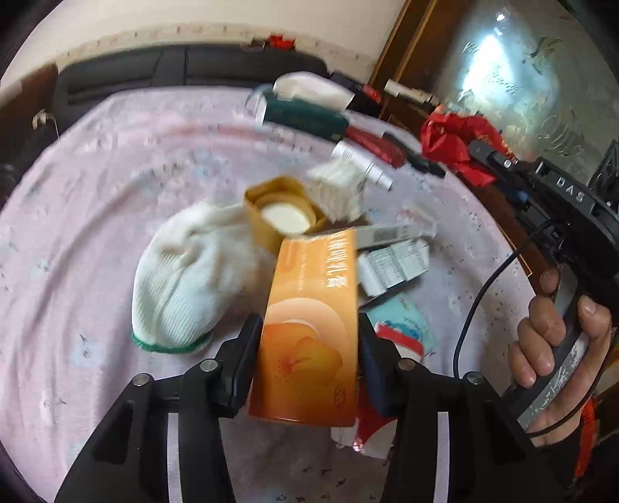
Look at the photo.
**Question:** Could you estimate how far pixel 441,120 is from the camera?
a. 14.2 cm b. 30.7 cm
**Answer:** a

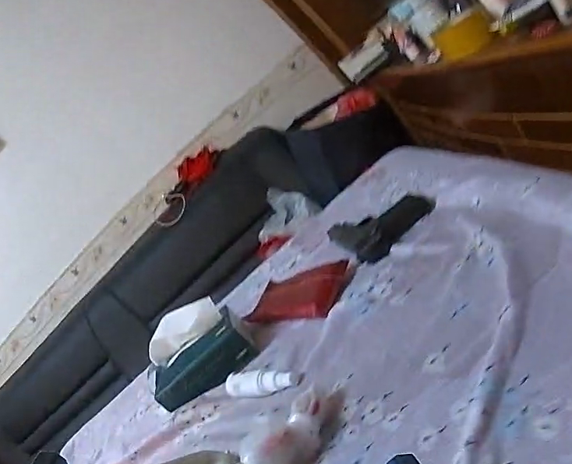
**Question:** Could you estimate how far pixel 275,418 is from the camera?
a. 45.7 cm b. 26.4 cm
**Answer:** a

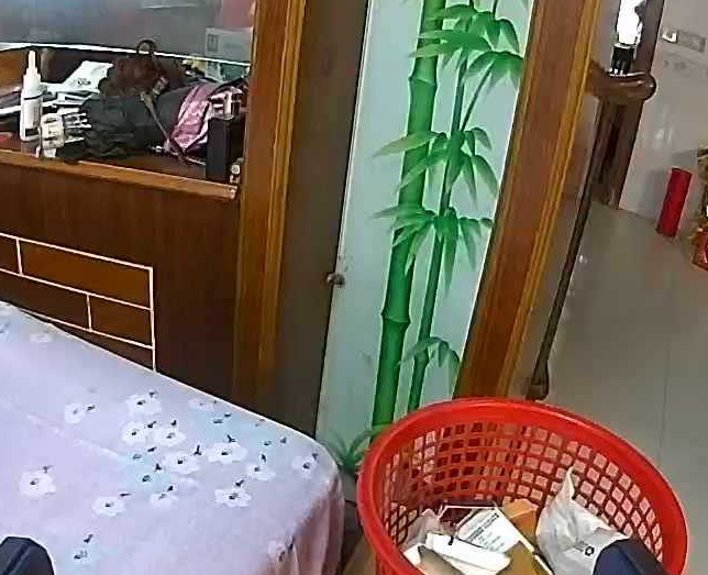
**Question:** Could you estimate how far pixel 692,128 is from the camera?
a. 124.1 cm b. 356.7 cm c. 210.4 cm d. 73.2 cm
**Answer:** b

